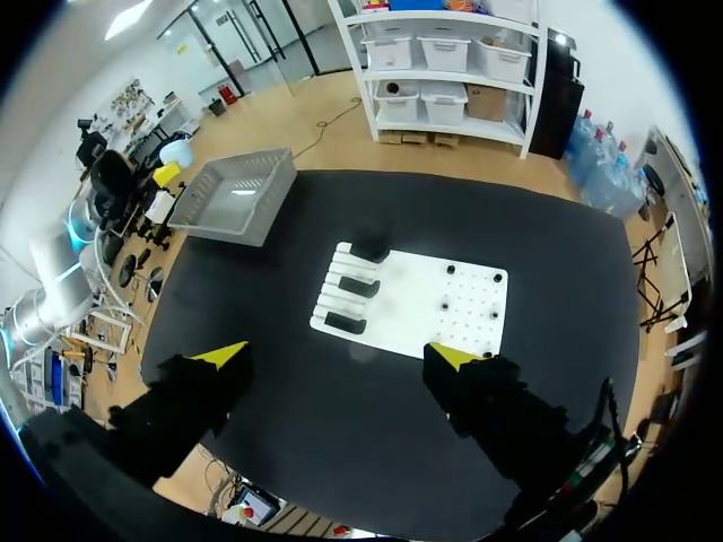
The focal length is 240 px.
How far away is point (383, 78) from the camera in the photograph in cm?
112.1

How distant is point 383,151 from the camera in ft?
5.209

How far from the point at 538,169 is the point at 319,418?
1859 millimetres

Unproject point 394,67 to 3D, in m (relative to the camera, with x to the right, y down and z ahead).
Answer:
(0.287, -1.189, 1.059)

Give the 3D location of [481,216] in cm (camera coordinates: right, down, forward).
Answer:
(24.4, -8.6, 37.9)

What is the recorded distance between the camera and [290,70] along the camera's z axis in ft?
8.555

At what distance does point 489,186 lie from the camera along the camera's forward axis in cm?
39.9

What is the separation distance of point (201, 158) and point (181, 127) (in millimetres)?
1554

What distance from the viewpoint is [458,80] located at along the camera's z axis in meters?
0.961

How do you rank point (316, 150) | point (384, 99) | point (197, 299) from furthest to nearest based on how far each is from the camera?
point (316, 150) > point (384, 99) > point (197, 299)

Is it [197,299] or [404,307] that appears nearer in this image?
[404,307]

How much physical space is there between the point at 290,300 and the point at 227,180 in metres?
0.483

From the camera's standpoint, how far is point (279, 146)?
198.0cm

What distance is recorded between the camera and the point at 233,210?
0.573m

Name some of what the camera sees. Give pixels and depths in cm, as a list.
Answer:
- grey box [235, 195]: 59.9 cm
- board [452, 328]: 31.4 cm

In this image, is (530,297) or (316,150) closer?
(530,297)

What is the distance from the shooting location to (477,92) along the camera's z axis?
1092 mm

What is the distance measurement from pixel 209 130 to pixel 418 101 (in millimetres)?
3247
